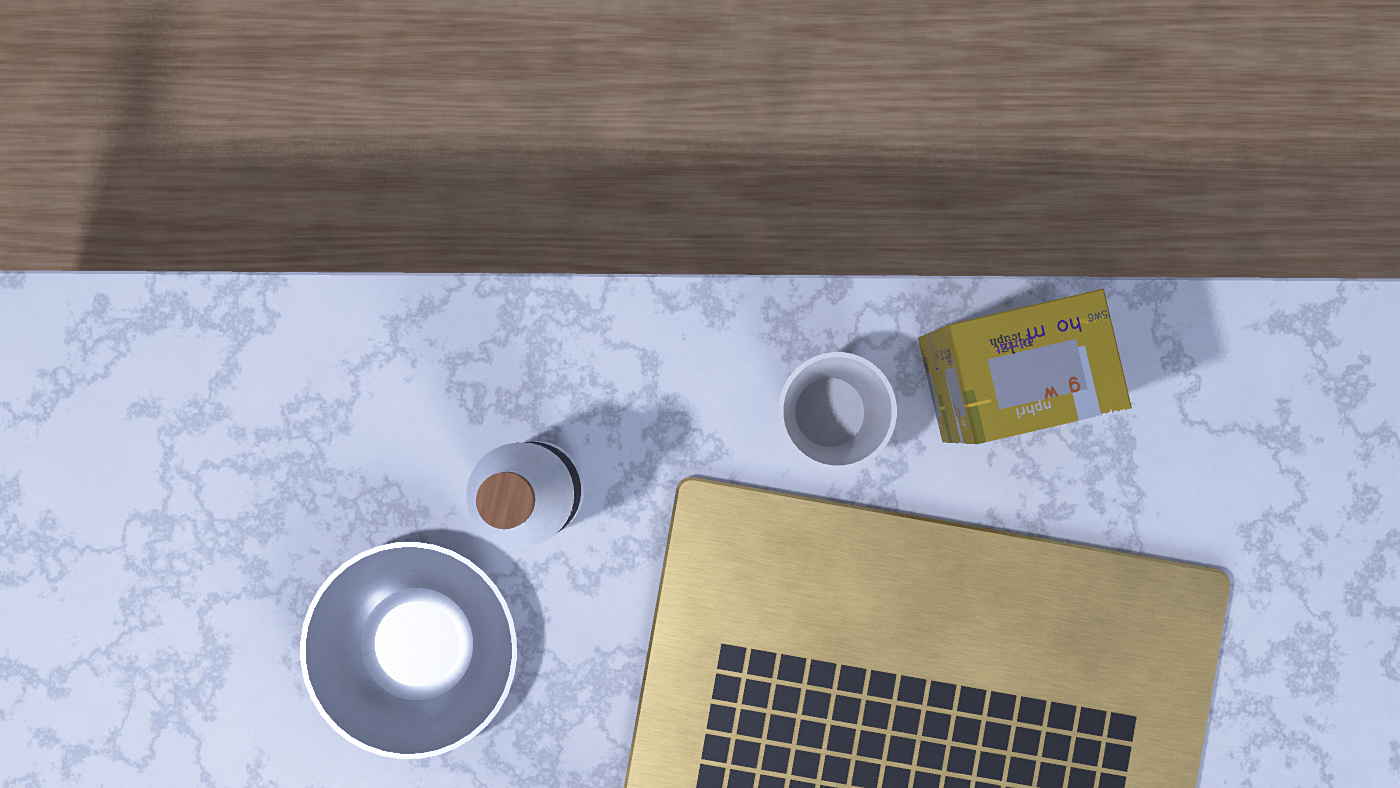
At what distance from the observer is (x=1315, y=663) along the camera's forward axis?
4.534ft

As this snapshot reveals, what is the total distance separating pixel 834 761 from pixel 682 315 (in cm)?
29.5

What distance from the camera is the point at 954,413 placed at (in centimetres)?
128.2

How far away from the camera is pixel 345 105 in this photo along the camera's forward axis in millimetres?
2220

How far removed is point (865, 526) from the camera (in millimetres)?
1371

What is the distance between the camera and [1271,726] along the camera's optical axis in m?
1.381

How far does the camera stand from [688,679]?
1.370 metres

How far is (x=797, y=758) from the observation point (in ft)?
4.488

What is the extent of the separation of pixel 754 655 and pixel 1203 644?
280mm

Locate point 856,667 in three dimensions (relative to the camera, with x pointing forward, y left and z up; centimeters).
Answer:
(136.9, -9.8, -17.1)

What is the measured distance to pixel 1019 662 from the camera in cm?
137.0

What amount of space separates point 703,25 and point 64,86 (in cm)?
64.9

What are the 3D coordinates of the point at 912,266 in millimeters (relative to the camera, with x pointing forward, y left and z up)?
(2218, -215, 129)

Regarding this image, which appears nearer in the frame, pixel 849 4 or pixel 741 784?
pixel 741 784

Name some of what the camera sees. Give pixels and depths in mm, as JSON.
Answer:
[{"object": "box", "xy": [1025, 369], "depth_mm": 1208}, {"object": "bottle", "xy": [524, 493], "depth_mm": 1153}]

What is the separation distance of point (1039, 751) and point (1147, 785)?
0.231 ft

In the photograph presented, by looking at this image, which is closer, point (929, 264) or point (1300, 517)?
point (1300, 517)
